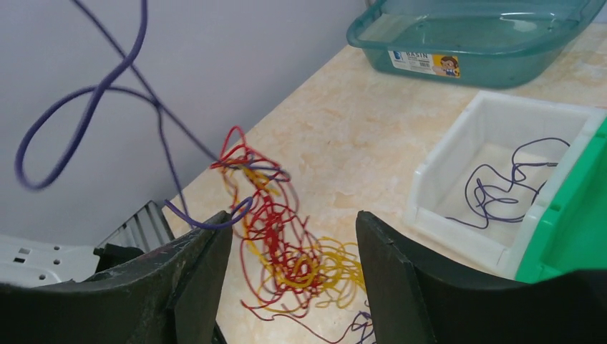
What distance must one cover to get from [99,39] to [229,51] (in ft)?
0.762

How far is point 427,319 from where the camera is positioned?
69 millimetres

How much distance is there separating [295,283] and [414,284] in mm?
349

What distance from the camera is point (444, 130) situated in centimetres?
46.1

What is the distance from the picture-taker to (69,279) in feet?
1.059

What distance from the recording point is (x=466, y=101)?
0.477 meters

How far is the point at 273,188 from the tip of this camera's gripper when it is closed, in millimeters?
393

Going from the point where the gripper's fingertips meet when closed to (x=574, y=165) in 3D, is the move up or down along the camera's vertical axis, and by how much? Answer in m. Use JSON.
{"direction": "up", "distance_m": 0.028}

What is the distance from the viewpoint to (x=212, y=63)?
63.8cm

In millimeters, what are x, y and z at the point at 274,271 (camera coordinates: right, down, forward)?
(-41, 136, 430)

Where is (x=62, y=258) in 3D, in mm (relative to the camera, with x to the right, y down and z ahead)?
(-261, 91, 331)

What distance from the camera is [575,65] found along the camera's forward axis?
1.421 feet

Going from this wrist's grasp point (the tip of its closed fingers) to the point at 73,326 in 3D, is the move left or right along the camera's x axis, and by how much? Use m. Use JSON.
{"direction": "left", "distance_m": 0.033}

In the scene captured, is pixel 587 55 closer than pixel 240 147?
Yes

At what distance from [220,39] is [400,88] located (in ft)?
1.222

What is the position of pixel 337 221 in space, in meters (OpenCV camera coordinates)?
(0.048, 0.067, 0.439)

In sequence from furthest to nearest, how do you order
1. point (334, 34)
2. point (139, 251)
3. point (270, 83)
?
1. point (334, 34)
2. point (270, 83)
3. point (139, 251)

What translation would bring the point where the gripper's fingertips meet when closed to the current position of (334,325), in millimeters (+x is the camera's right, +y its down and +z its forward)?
(39, 151, 203)

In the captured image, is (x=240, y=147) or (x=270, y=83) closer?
(x=240, y=147)

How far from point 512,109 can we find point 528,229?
155 mm

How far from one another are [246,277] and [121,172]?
0.370 metres

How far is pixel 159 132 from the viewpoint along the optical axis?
63.2cm

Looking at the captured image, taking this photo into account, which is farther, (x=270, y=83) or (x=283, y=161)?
(x=270, y=83)

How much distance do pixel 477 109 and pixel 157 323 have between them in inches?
15.51

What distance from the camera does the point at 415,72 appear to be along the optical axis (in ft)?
1.765

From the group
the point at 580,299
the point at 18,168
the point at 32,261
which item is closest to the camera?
the point at 580,299

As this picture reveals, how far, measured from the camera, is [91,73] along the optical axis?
0.530 m
